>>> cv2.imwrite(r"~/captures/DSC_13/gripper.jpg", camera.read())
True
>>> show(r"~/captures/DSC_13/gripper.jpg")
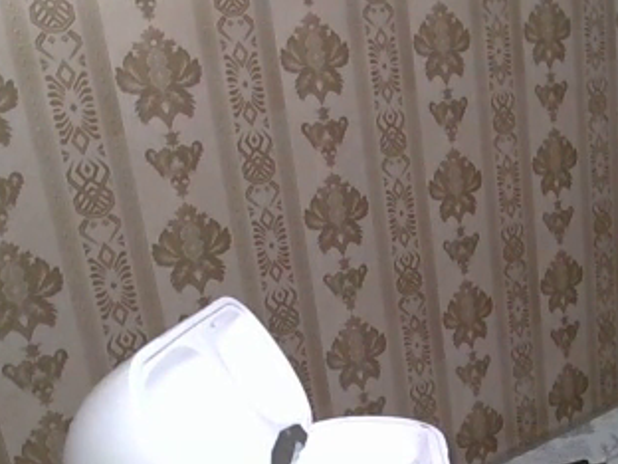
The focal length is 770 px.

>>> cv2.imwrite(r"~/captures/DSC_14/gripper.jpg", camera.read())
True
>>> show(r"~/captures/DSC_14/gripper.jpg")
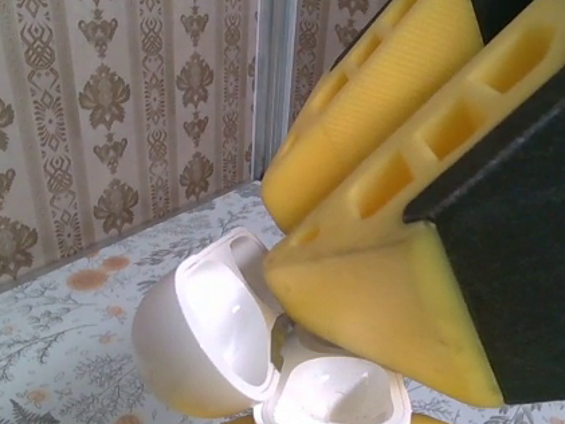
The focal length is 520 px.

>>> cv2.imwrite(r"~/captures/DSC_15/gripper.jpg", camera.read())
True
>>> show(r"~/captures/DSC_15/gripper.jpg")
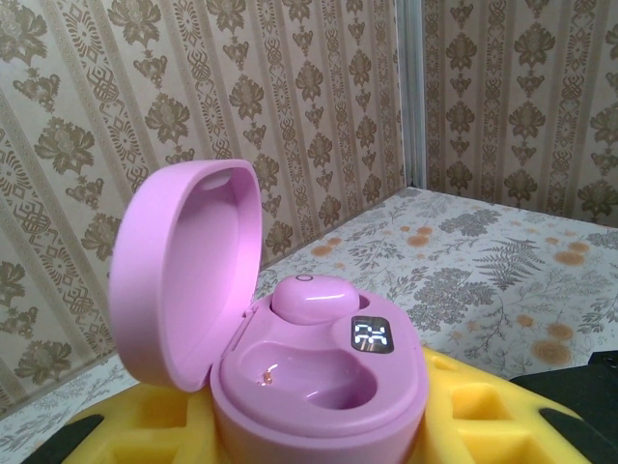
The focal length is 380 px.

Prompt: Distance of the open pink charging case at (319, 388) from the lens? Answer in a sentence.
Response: The range from the camera to the open pink charging case at (319, 388) is 2.8 in.

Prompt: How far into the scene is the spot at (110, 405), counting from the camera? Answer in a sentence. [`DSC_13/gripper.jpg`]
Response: The camera's distance to the spot at (110, 405) comes out to 2.5 in.

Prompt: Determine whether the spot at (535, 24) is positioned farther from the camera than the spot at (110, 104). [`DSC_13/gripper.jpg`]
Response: yes

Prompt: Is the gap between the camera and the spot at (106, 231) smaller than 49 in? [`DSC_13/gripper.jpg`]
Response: yes

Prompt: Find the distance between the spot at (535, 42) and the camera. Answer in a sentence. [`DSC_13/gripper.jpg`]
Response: Seen from the camera, the spot at (535, 42) lies at a depth of 32.2 in.

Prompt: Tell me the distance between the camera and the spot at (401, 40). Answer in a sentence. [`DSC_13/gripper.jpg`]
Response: In camera coordinates, the spot at (401, 40) has a depth of 28.9 in.

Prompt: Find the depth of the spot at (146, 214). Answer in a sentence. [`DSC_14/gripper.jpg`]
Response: The camera sees the spot at (146, 214) at a depth of 28.6 in.

